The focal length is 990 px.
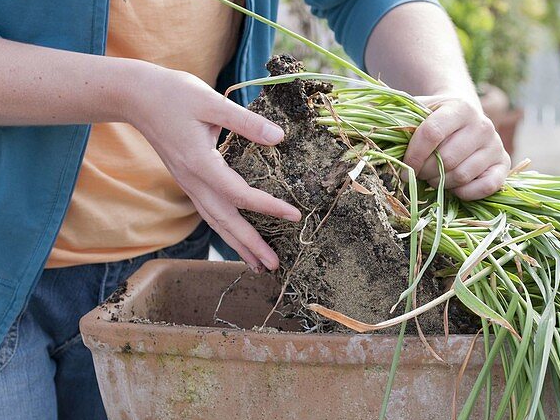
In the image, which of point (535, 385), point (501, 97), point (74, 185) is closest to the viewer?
point (535, 385)

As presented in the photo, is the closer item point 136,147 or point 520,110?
point 136,147

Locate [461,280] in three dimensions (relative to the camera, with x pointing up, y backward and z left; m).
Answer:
(-0.07, -0.90, -0.17)

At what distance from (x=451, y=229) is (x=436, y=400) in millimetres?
181

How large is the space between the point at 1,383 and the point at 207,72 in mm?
484

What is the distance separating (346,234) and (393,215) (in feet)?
0.18

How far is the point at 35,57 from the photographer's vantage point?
3.52 feet

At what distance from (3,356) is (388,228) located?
22.9 inches

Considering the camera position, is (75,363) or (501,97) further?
(501,97)

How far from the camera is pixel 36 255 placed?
49.0 inches

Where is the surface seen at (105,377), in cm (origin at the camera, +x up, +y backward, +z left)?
(-17, -100, 17)

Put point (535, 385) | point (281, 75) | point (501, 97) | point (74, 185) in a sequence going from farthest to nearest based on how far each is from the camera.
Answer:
point (501, 97) > point (74, 185) > point (281, 75) > point (535, 385)

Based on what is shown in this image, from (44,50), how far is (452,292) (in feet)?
1.68

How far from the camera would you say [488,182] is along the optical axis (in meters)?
1.08

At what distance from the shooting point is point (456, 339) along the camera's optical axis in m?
0.90

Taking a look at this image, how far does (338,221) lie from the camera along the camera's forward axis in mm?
967

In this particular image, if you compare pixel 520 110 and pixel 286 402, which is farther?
pixel 520 110

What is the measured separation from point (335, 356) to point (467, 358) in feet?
0.40

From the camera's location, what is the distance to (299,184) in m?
0.98

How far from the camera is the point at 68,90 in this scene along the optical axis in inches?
41.6

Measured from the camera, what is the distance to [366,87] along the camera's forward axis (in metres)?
1.10

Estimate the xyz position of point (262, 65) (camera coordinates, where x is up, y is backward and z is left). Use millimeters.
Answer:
(207, -1422, 24)

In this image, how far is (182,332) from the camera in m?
0.94
